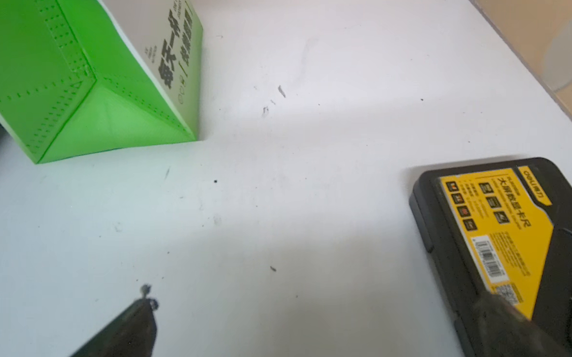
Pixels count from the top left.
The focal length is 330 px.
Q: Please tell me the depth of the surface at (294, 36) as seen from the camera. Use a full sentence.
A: From the viewpoint of this photo, the surface at (294, 36) is 31.2 cm away.
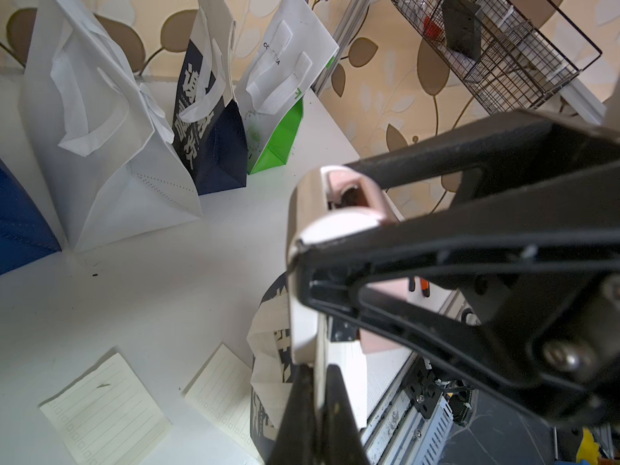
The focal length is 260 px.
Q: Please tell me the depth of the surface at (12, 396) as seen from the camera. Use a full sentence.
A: From the viewpoint of this photo, the surface at (12, 396) is 25.6 cm away.
